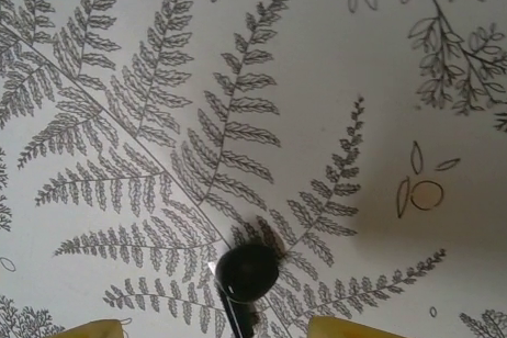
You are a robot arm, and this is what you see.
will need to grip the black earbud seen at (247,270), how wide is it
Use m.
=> Approximately 0.013 meters.
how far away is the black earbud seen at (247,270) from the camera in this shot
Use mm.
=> Approximately 113 millimeters.
